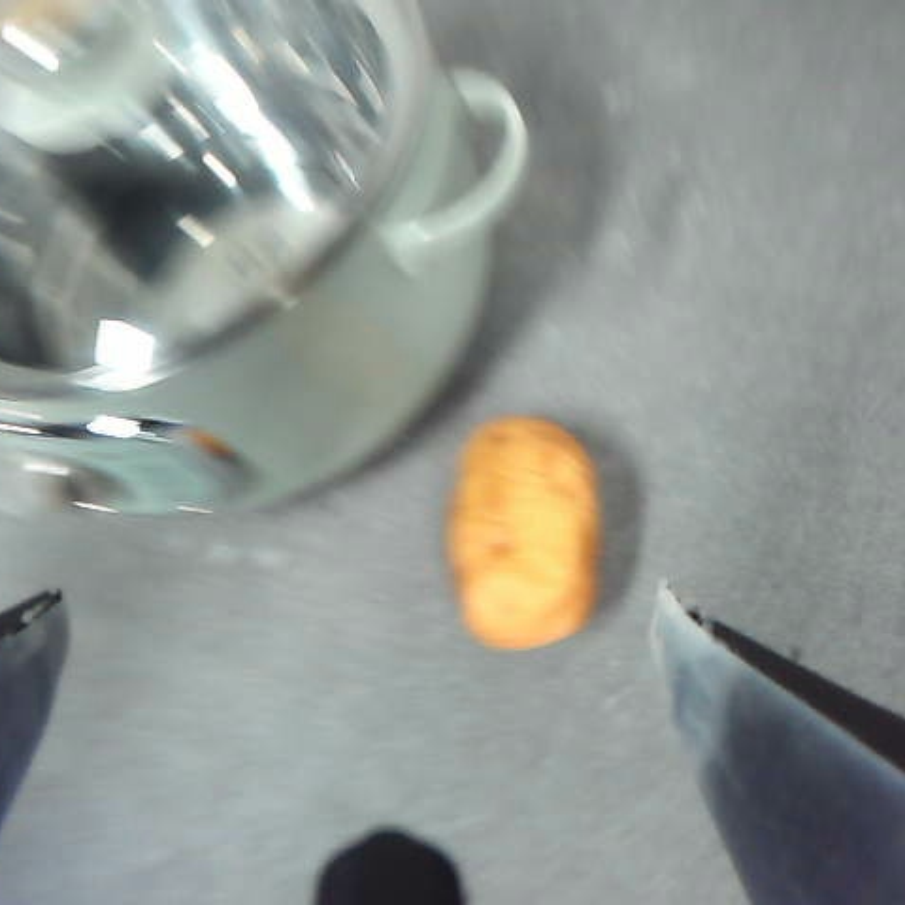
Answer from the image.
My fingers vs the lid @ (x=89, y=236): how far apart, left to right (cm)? About 13.9 centimetres left, I think.
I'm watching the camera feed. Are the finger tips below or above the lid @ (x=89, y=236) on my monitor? In the picture, the finger tips are below the lid @ (x=89, y=236).
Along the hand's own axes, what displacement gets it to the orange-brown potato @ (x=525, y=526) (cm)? The gripper should go 5.3 centimetres right, 6.4 centimetres down and 15.9 centimetres forward.
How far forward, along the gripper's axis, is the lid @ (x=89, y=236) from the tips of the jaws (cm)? Something like 30.7 centimetres.
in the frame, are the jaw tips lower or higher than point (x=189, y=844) In the frame, the jaw tips appear higher than point (x=189, y=844).
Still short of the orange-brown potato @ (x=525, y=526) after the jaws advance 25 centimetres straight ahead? No
